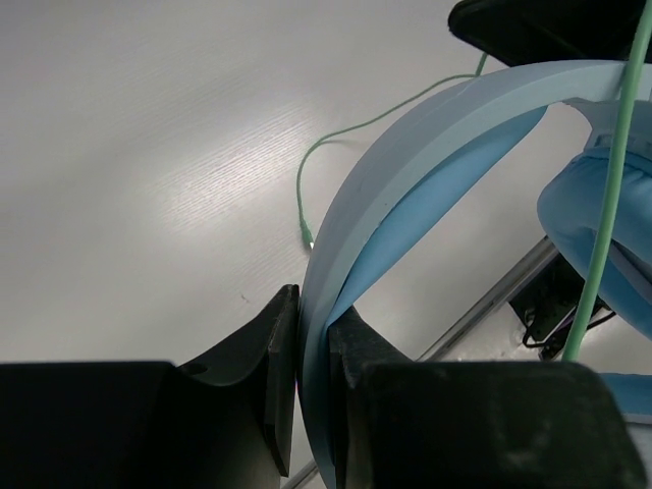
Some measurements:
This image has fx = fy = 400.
Tell me the distance from the camera to pixel (x=433, y=256). Use cm. Number only. Answer: 53.2
Work out which of pixel (x=258, y=159) and pixel (x=15, y=269) is closer to the camera. Answer: pixel (x=15, y=269)
Say whether pixel (x=124, y=367) is located less than 2 centimeters from the camera that shot this. Yes or no? Answer: no
how far pixel (x=506, y=168) from pixel (x=15, y=269)
Use cm. Number only. Answer: 62.8
Please determine how far apart pixel (x=124, y=367) and pixel (x=515, y=105) are. Use cm. Number only. Answer: 10.5
How far into the scene is pixel (x=515, y=105), counting from the camera, in cm? Number only. Answer: 10.2
Tell me how far into the scene pixel (x=506, y=168) sits, measured from the camera. Use cm. Number only. Answer: 60.1
